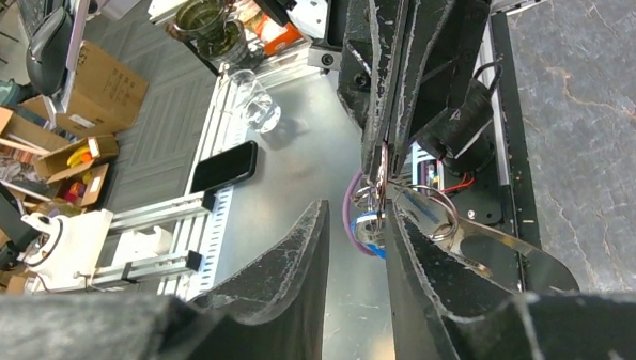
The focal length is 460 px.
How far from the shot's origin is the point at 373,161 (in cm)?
14.9

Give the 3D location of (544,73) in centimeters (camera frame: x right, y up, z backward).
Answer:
(30.4, 14.3, -58.3)

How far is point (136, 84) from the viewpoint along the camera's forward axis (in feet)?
9.87

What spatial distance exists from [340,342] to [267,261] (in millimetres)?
516

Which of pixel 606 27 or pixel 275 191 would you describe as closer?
pixel 606 27

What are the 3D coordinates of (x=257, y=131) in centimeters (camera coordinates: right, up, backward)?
(-10.7, 8.8, -84.3)

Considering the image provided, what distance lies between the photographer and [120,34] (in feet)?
12.35

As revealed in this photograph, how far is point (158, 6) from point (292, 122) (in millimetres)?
697

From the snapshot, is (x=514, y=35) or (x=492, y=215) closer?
(x=492, y=215)

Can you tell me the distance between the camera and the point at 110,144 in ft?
9.20

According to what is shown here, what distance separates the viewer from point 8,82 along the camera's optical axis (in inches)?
128.85

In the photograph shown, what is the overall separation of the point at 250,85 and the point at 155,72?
7.850 ft

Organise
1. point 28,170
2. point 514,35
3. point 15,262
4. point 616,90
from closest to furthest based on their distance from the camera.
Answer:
point 616,90, point 514,35, point 15,262, point 28,170

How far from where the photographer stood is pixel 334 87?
80.2 cm

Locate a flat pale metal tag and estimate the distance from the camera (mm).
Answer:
(497, 244), 517 mm

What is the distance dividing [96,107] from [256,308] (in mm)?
2974

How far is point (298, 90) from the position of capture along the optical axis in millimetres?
852

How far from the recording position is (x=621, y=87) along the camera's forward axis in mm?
514

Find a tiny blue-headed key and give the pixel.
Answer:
[373,244]
